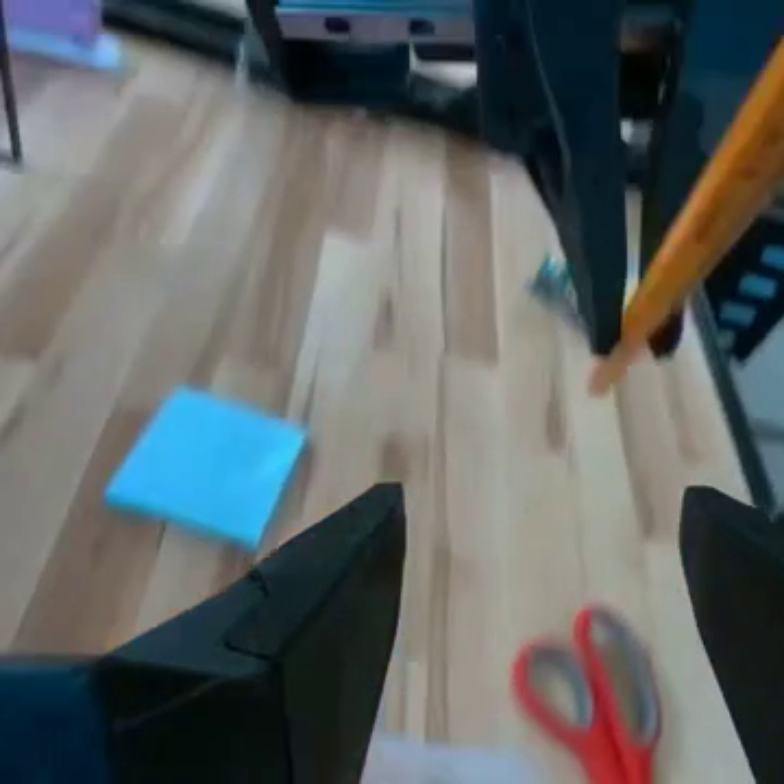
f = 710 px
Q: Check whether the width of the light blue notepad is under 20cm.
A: Yep
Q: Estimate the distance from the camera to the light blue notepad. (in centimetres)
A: 36.9cm
